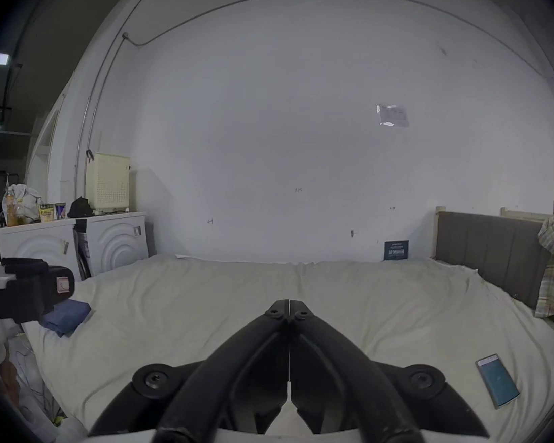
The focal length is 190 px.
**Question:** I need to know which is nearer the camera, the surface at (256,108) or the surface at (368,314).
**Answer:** surface at (368,314)

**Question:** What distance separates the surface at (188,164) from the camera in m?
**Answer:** 1.355

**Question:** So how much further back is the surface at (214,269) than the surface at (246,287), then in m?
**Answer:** 0.245

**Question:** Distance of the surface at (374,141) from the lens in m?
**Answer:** 1.061

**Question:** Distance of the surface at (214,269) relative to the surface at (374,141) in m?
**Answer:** 1.262

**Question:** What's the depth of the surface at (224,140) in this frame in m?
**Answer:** 1.276

